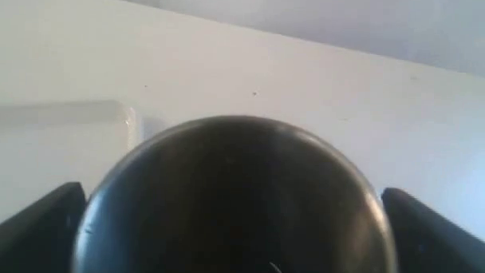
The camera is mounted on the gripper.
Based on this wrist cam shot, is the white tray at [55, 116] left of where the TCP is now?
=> yep
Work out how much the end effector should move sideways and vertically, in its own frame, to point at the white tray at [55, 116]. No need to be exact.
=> 14 cm left; 3 cm down.
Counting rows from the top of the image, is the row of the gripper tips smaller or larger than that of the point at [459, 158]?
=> Larger.
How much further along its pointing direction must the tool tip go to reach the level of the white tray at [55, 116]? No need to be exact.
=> 20 cm forward.
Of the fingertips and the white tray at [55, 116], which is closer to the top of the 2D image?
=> The white tray at [55, 116].
